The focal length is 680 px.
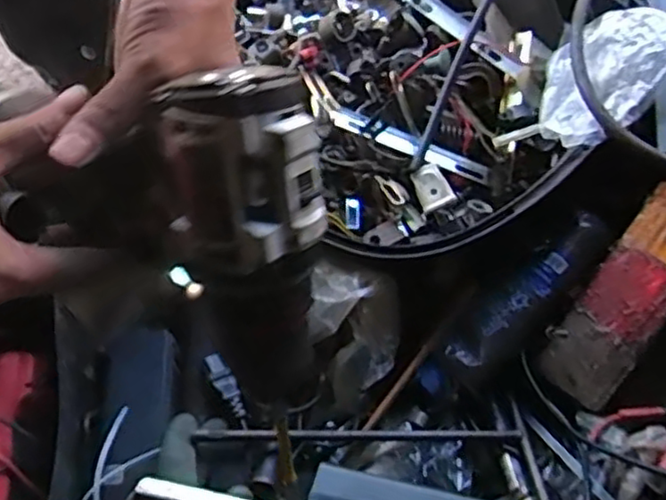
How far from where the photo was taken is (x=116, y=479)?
0.543m

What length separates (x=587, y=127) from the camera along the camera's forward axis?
0.540m

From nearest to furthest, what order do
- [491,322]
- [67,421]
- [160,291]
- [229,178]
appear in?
[229,178], [67,421], [491,322], [160,291]

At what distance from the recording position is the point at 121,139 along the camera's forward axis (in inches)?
11.55

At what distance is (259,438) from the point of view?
55.8 centimetres

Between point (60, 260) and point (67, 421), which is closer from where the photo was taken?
point (60, 260)

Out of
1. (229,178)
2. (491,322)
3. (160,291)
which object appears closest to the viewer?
(229,178)

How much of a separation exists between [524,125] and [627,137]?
0.105 m

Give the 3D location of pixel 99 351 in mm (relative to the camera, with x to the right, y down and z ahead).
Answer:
(-208, 90, 609)

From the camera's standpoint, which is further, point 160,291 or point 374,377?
point 160,291

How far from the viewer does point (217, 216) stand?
0.869 ft

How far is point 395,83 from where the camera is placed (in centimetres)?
62.0

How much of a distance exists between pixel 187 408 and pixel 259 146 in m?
0.386

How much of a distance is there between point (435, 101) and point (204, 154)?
405 millimetres

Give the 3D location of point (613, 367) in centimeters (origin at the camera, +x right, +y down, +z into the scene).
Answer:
(22.4, 9.3, 54.2)

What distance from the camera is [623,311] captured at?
21.29 inches

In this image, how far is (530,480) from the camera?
0.534 m

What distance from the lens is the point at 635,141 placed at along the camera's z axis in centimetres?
52.4

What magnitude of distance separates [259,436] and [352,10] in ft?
1.355

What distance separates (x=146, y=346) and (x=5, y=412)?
0.120m

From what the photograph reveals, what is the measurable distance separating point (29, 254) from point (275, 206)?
0.096 meters

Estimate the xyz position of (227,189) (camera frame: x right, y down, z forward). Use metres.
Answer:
(-0.040, -0.023, 0.259)

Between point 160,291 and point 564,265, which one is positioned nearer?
point 564,265
